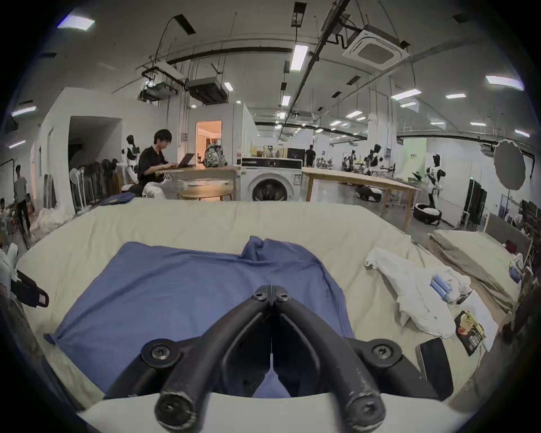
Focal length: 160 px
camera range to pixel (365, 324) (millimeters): 244
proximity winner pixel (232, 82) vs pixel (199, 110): pixel (199, 110)
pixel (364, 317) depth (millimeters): 260
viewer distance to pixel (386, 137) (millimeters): 4851
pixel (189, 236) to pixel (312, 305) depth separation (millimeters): 239
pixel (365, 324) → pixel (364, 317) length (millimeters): 18
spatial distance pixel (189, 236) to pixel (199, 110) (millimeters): 7006
